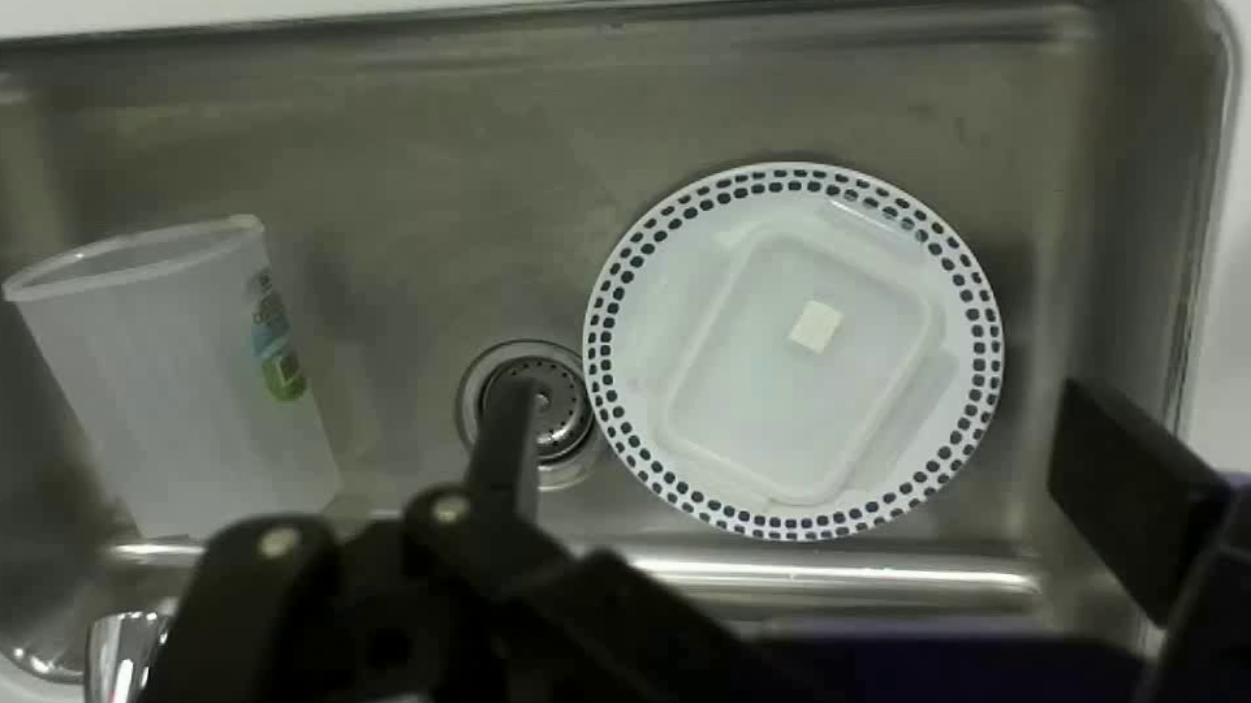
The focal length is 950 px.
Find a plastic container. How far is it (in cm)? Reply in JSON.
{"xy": [184, 397], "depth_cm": 62.9}
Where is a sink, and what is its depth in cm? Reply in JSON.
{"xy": [358, 149], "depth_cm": 62.3}
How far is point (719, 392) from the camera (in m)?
0.64
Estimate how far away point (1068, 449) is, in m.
0.16
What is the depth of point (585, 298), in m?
0.64
